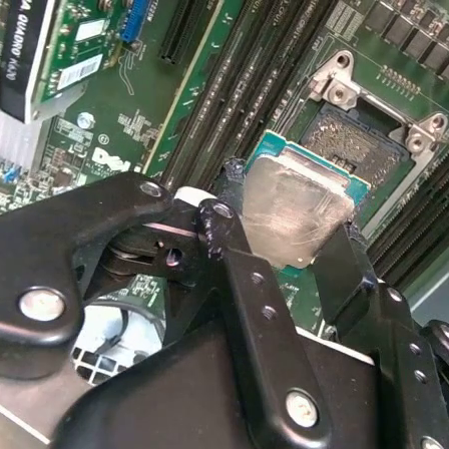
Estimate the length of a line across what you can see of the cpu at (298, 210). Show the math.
Real size ≈ 3.9 cm
Opposite edges: (244, 180), (332, 230)
Size in pixels = √((332 − 244)² + (230 − 180)²) = 101 px
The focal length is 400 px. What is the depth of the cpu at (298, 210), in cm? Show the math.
Depth = focal length × real size ÷ size in pixels = 400 × 3.9 ÷ 101 = 15.4 cm
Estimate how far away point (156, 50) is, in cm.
17.4
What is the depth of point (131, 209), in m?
0.092
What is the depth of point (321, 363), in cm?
8.2
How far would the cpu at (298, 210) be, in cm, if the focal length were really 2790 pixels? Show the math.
Depth = focal length × real size ÷ size in pixels = 2790 × 3.9 ÷ 101 = 107.7 cm
